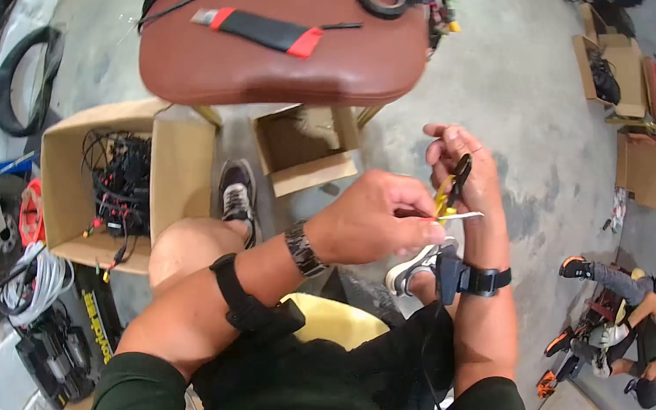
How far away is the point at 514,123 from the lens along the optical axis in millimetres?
776

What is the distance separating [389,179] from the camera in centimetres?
22.4

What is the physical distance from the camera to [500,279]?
0.917 feet

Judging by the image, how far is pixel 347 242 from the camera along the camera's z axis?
8.48 inches

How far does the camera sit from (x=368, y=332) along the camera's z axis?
519mm

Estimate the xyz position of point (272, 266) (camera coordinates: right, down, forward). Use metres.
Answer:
(-0.048, 0.053, 0.224)

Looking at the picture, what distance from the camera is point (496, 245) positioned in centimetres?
28.2

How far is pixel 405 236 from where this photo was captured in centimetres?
21.6

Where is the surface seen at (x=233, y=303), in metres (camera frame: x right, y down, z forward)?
(-0.087, 0.089, 0.224)

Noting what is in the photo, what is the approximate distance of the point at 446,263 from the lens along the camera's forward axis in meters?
0.311

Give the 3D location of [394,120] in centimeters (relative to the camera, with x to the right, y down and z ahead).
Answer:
(19.7, -25.4, 75.6)

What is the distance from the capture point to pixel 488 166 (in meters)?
0.278

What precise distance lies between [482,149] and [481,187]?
0.054 metres

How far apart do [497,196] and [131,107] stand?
28.66 inches

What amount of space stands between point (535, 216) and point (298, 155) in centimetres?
94.6
